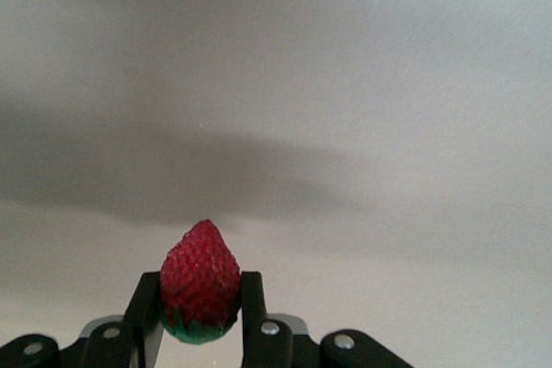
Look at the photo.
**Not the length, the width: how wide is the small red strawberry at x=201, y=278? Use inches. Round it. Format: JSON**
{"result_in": 1}

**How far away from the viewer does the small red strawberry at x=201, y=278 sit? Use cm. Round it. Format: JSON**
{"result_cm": 13}

